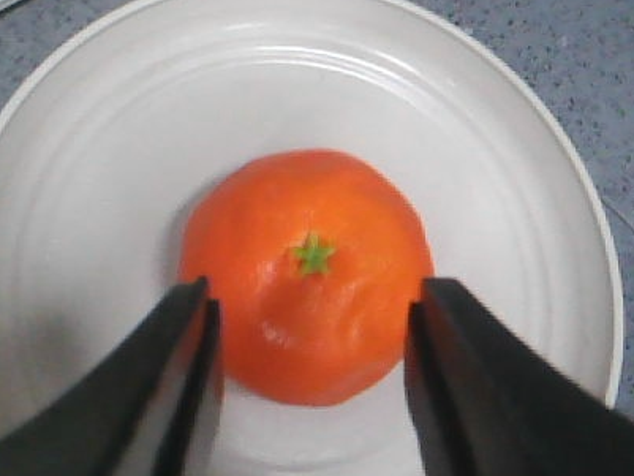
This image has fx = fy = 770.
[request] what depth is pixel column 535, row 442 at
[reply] 7.5 cm
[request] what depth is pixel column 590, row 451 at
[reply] 7.3 cm
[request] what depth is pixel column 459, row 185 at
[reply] 27.6 cm
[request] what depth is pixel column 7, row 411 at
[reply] 21.2 cm
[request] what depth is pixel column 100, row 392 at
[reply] 8.5 cm
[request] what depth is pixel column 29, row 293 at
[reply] 23.3 cm
